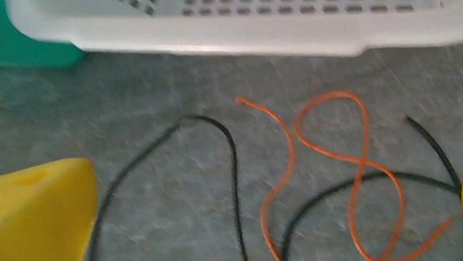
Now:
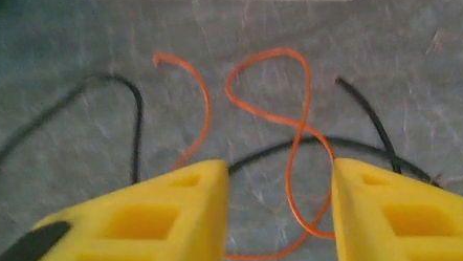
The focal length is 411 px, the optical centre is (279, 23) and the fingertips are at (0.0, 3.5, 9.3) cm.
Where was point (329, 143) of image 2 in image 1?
[398, 179]
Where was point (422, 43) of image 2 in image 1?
out of view
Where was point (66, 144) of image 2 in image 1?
[168, 175]
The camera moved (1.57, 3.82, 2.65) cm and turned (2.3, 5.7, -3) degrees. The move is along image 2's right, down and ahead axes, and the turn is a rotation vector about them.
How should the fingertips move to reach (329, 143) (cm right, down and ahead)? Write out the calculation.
Match in image 1: (398, 179)
Lens distortion: small
Without the rotation = (398, 179) rotated by (-2.3, -5.7, 3) degrees = (348, 199)
Shift in y = 199 − 143 = 56 px
Pixels from centre = 199 − 23 = 176 px
Depth = (focal length × move down − pixels from centre × move ahead) ÷ shift = (411 × 3.82 − 176 × 2.65) ÷ 56 = (1570.02 − 466.4) ÷ 56 = 1103.62 ÷ 56 = 19.7 cm
Right of the camera = (x − centre x) × depth ÷ focal length = (329 − 279) × 19.7 ÷ 411 = 2.4 cm
Down from the camera = (y − centre y) × depth ÷ focal length = (143 − 23) × 19.7 ÷ 411 = 5.8 cm
From the fingertips = (right, down, depth) − fingertips = (2.4, 5.8, 19.7) − (0.0, 3.5, 9.3) = (2.4, 2.3, 10.4) cm
Is that point where the fingertips would close? no
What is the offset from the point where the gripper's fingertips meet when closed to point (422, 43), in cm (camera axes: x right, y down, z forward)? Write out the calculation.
Match in image 1: out of view, so can't triangulate
Depth ≈ 21.2 cm
Right of the camera = (x − centre x) × depth ÷ focal length = (422 − 279) × 21.2 ÷ 411 = 7.4 cm
Down from the camera = (y − centre y) × depth ÷ focal length = (43 − 23) × 21.2 ÷ 411 = 1.0 cm
From the fingertips = (right, down, depth) − fingertips = (7.4, 1.0, 21.2) − (0.0, 3.5, 9.3) = (7.4, -2.5, 11.9) cm
Is that point where the fingertips would close? no
